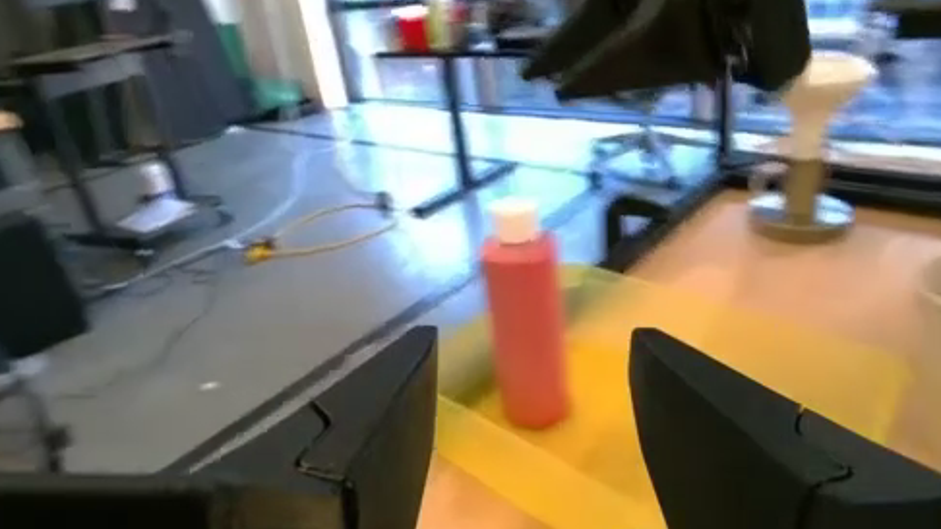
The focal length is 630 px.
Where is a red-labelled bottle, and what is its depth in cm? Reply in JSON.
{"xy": [517, 254], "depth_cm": 38.7}
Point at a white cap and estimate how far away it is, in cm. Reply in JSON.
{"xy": [514, 210], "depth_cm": 38.8}
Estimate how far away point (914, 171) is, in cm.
70.4
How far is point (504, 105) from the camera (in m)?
4.410
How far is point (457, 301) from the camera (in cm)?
228.7
